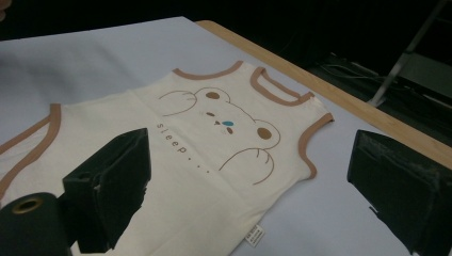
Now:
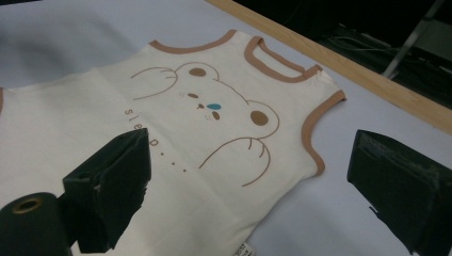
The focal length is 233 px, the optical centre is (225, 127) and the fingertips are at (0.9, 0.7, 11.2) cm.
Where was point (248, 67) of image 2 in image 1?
[254, 92]
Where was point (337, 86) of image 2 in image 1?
[326, 110]
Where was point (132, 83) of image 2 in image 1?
[161, 103]
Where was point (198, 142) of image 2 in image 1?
[217, 150]
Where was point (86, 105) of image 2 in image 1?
[126, 119]
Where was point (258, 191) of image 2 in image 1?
[265, 188]
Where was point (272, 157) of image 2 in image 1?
[275, 163]
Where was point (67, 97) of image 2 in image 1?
[110, 113]
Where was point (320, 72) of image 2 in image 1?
[312, 97]
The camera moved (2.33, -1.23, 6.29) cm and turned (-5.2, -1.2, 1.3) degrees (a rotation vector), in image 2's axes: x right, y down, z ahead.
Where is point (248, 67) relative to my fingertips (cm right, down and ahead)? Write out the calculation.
In image 1: (254, 92)
Lens distortion: small
Without the rotation = (254, 92) rotated by (5.2, 1.2, -1.3) degrees = (258, 69)
Parallax in x = 258 - 248 = 10 px
Pixels from centre = 258 - 225 = 33 px
Depth = (focal length * move right - pixels from centre * move ahead) / parallax = (233 * 2.33 - 33 * 6.29) / 10 = (542.89 - 207.57) / 10 = 335.32 / 10 = 33.5 cm
Right of the camera = (x - centre x) * depth / focal length = (248 - 225) * 33.5 / 233 = 3.3 cm
Down from the camera = (y - centre y) * depth / focal length = (67 - 127) * 33.5 / 233 = -8.6 cm
From the fingertips = (right, down, depth) - fingertips = (3.3, -8.6, 33.5) - (0.9, 0.7, 11.2) = (2.4, -9.3, 22.3) cm
Between the fingers? no
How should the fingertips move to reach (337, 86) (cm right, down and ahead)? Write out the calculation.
In image 1: (326, 110)
Lens distortion: small
Without the rotation = (326, 110) rotated by (5.2, 1.2, -1.3) degrees = (332, 86)
Parallax in x = 332 - 337 = -5 px, too small to triangulate
Depth ≈ 30.5 cm
Right of the camera = (x - centre x) * depth / focal length = (337 - 225) * 30.5 / 233 = 14.7 cm
Down from the camera = (y - centre y) * depth / focal length = (86 - 127) * 30.5 / 233 = -5.4 cm
From the fingertips = (right, down, depth) - fingertips = (14.7, -5.4, 30.5) - (0.9, 0.7, 11.2) = (13.8, -6.1, 19.3) cm
Between the fingers? no
